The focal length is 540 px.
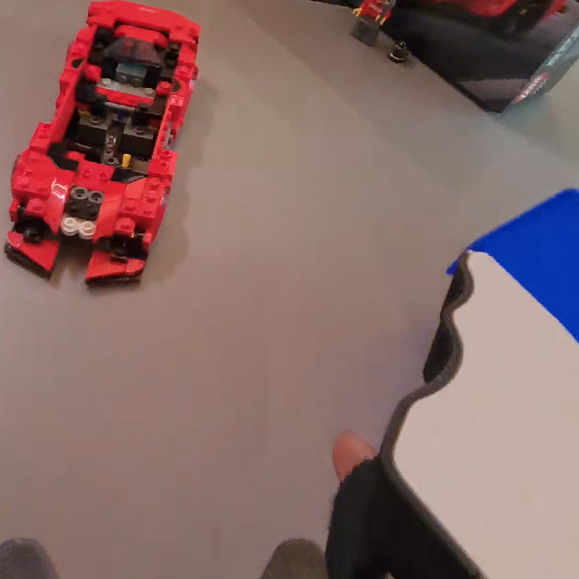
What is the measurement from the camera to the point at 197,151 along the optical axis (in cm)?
29.1

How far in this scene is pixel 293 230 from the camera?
284 mm

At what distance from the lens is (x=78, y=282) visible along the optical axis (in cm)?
22.9

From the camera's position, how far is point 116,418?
0.206m

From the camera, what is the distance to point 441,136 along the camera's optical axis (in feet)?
1.171

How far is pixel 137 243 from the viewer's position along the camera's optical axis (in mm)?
236

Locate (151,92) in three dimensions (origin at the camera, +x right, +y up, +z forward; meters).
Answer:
(-0.077, 0.108, 0.281)

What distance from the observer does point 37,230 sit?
222 millimetres

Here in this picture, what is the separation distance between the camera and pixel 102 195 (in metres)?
0.231

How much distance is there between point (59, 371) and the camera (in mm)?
206
